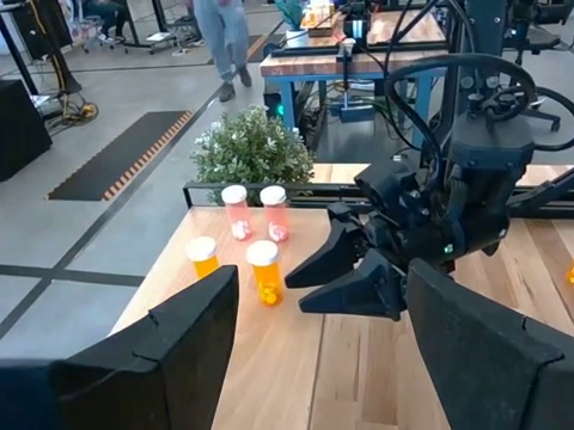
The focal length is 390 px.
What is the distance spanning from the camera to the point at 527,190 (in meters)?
0.671

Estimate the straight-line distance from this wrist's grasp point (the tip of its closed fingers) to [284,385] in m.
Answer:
0.221

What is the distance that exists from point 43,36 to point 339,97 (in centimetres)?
288.7

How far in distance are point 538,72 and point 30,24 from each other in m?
4.632

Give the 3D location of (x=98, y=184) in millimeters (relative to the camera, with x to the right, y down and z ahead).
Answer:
(-1275, -206, 2640)

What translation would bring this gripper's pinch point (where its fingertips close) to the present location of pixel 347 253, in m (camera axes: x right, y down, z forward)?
(0.044, 0.016, 0.250)

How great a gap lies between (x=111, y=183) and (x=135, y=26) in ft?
12.783

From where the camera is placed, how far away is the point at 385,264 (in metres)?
0.312

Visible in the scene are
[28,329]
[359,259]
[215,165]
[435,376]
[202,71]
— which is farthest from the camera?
[202,71]

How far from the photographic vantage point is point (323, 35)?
69.65 inches

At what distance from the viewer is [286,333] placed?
0.337 meters

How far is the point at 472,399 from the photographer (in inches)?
3.00

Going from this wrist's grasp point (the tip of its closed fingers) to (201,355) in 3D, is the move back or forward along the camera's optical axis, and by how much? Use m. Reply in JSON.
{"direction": "back", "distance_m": 0.037}

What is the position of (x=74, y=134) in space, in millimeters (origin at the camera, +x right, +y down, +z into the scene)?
(-1830, -696, 3361)

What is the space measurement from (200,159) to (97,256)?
5.621 ft

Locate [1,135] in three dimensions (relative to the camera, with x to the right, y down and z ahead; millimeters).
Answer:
(-1992, -555, 2724)

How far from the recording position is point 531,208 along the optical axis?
63.6 cm

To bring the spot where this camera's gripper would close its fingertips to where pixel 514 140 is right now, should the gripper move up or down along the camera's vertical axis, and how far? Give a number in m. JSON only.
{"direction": "up", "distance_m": 0.077}

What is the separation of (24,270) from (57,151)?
1472 mm

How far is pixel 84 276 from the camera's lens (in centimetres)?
189.9

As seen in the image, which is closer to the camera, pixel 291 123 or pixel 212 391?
pixel 212 391

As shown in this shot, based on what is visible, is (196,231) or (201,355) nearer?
(201,355)

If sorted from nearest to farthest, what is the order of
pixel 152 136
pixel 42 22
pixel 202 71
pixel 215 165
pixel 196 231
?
pixel 196 231
pixel 215 165
pixel 152 136
pixel 42 22
pixel 202 71

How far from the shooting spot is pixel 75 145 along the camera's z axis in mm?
3179

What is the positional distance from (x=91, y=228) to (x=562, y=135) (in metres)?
3.007

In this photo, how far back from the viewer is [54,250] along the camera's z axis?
210.3 cm
